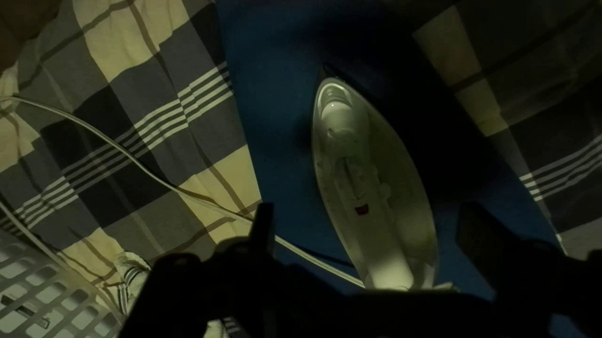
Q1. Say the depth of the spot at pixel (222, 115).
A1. Roughly 432 millimeters.

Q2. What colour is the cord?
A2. The cord is white.

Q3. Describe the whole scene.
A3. In dim light, a pale iron sits on a blue surface, with checked fabric on both sides. A cord runs across the fabric on the left, and part of a light plastic basket shows in the lower left corner. Dark, out-of-focus gripper parts cover the bottom edge.

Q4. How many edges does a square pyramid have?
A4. Eight edges

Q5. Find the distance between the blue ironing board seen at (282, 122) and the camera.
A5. Roughly 413 millimeters.

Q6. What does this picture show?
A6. A white clothes iron rests on a dark blue surface laid over checked fabric.

